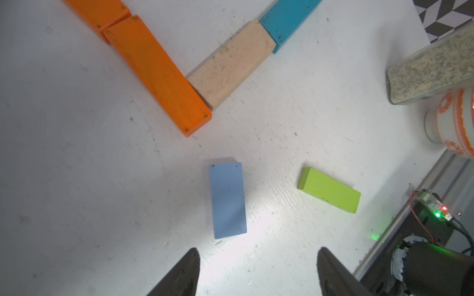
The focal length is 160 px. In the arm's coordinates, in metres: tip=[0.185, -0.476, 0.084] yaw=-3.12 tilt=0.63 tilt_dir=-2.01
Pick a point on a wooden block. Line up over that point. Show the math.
Wooden block: at (231, 64)
Where the gripper would land: (230, 222)
Gap right in the image ≈ -0.002 m
Gap up in the image ≈ 0.134 m
Image right, in the arm's axes = (cos(yaw), sin(yaw)) = (cos(-3.12), sin(-3.12)) = (-1.000, -0.022)
Image up, in the arm's axes = (-sin(yaw), cos(yaw)) = (0.022, -1.000)
Move = gap right · image right + gap up · image up = -0.002 · (-1.000, -0.022) + 0.134 · (0.022, -1.000) = (0.005, -0.134) m
Goal = tip + move = (0.185, -0.476) + (0.005, -0.134) = (0.190, -0.610) m
Length of the move = √(0.005² + (-0.134)²) = 0.134 m
Lined up to begin with (within 0.02 m)? 0.134 ≥ 0.02, so no
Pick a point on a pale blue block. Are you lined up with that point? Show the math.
Pale blue block: at (227, 200)
Where the gripper would land: (230, 222)
Gap right in the image ≈ -0.004 m
Gap up in the image ≈ 0.018 m
Image right, in the arm's axes = (cos(yaw), sin(yaw)) = (cos(-3.12), sin(-3.12)) = (-1.000, -0.022)
Image up, in the arm's axes = (-sin(yaw), cos(yaw)) = (0.022, -1.000)
Move = gap right · image right + gap up · image up = -0.004 · (-1.000, -0.022) + 0.018 · (0.022, -1.000) = (0.004, -0.018) m
Goal = tip + move = (0.185, -0.476) + (0.004, -0.018) = (0.189, -0.494) m
Length of the move = √(0.004² + (-0.018)²) = 0.018 m
Lined up (within 0.02 m)? 0.018 < 0.02, so yes
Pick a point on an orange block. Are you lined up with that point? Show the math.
Orange block: at (156, 74)
Where the gripper would land: (230, 222)
Gap right in the image ≈ -0.062 m
Gap up in the image ≈ 0.111 m
Image right, in the arm's axes = (cos(yaw), sin(yaw)) = (cos(-3.12), sin(-3.12)) = (-1.000, -0.022)
Image up, in the arm's axes = (-sin(yaw), cos(yaw)) = (0.022, -1.000)
Move = gap right · image right + gap up · image up = -0.062 · (-1.000, -0.022) + 0.111 · (0.022, -1.000) = (0.064, -0.110) m
Goal = tip + move = (0.185, -0.476) + (0.064, -0.110) = (0.249, -0.586) m
Length of the move = √(0.064² + (-0.110)²) = 0.127 m
Lined up (within 0.02 m)? 0.127 ≥ 0.02, so no
